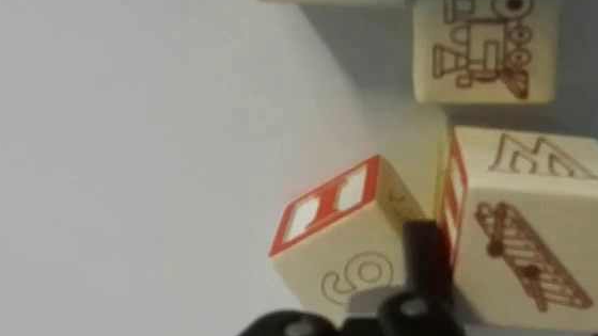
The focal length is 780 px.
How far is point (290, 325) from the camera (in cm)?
11.8
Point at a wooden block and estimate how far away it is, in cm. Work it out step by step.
Position in the image: (484, 9)
Edge pixels: (413, 22), (557, 22)
Apparent size = 557 - 413 = 144 px
Physical size ≈ 2.9 cm
Distance from the camera = focal length × physical size / apparent size = 780 × 2.9 / 144 = 15.7 cm
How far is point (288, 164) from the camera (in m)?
0.20
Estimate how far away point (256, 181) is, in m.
0.20
